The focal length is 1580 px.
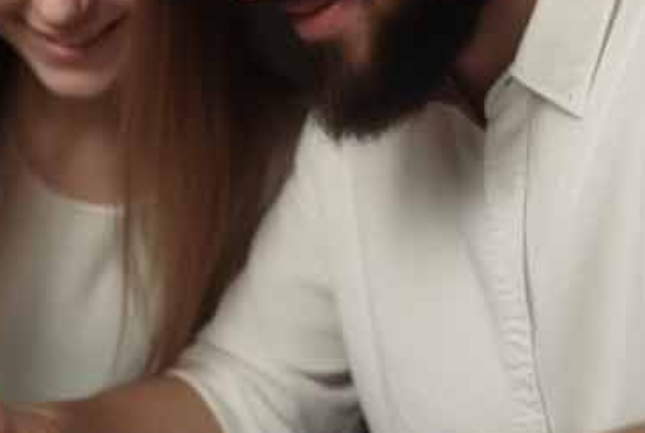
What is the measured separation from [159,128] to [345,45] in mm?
189

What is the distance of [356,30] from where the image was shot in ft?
2.18

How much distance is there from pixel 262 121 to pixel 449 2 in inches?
8.3

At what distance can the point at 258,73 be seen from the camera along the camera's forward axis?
0.87 m

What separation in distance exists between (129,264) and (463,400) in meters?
0.21

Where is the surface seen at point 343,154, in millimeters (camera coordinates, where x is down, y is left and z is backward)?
(-31, -11, -791)

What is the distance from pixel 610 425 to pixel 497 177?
0.12 m

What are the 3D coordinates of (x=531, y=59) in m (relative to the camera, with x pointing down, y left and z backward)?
(-0.07, -0.09, -0.69)

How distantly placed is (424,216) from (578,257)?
9 centimetres

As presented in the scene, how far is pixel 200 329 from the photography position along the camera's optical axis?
844 mm

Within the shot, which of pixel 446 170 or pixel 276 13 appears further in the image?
pixel 276 13

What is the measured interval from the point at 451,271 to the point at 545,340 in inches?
2.3

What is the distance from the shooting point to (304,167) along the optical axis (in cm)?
82

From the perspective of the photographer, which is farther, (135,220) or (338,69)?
(135,220)

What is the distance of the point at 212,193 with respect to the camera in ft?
2.72

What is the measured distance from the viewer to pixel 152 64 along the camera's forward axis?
82 centimetres

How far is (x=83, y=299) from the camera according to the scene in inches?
34.5

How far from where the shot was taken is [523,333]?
0.72m

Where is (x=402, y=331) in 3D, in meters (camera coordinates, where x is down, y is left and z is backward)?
(0.05, -0.04, -0.77)

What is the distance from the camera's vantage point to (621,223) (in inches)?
26.9

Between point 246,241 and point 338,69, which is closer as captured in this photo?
point 338,69
